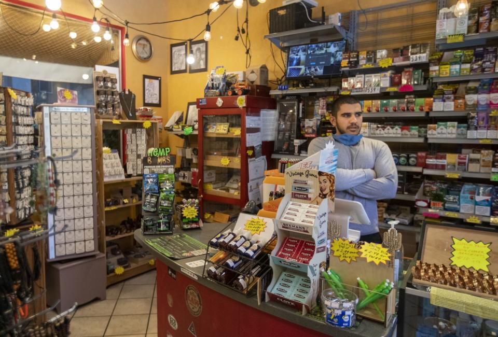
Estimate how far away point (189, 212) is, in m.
2.803
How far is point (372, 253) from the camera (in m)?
1.494
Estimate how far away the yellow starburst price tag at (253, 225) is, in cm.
191.0
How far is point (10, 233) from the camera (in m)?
2.621
